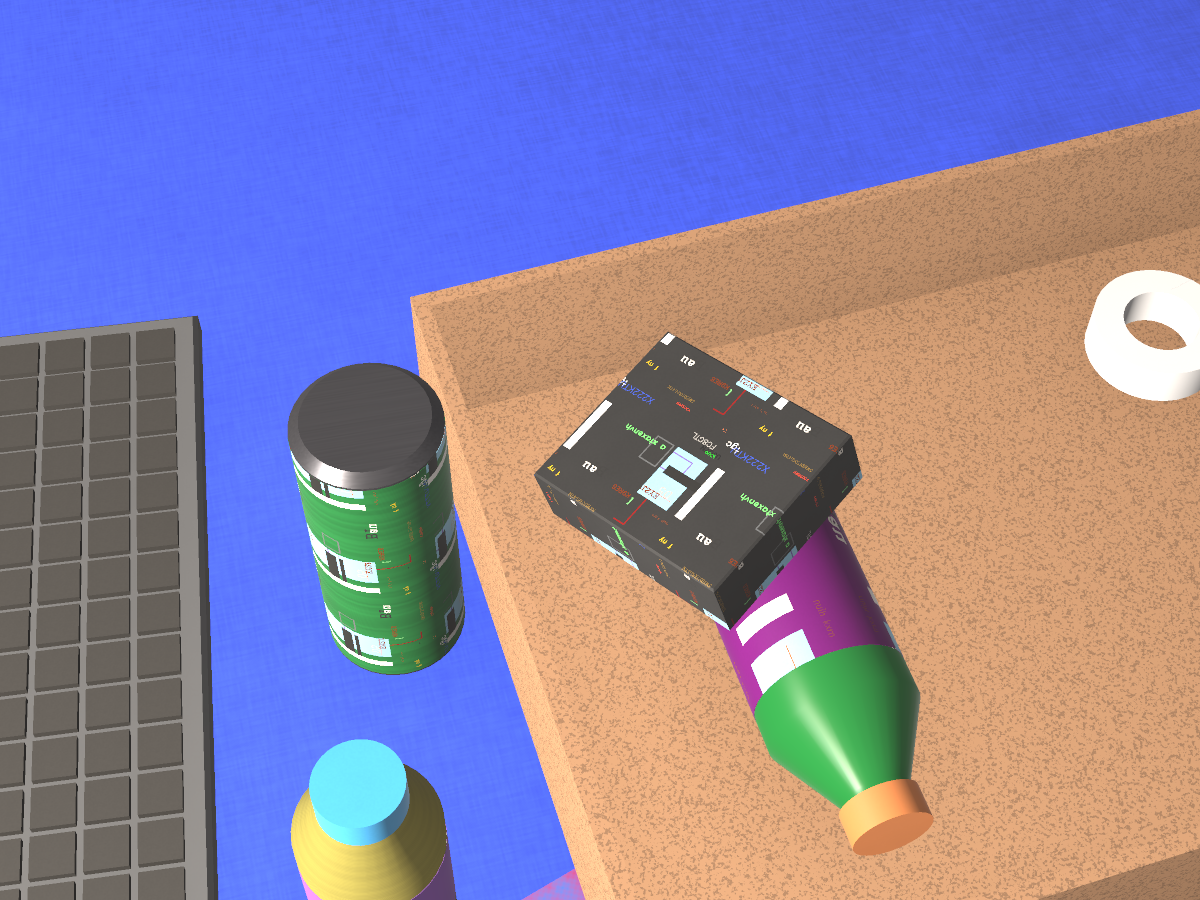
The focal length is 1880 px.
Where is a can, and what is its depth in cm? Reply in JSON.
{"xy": [380, 514], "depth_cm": 63.1}
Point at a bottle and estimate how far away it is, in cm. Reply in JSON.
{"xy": [371, 829], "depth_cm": 57.4}
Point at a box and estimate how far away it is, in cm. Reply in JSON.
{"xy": [700, 477], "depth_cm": 67.2}
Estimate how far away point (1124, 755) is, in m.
0.70
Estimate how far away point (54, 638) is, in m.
0.71
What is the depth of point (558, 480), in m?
0.69
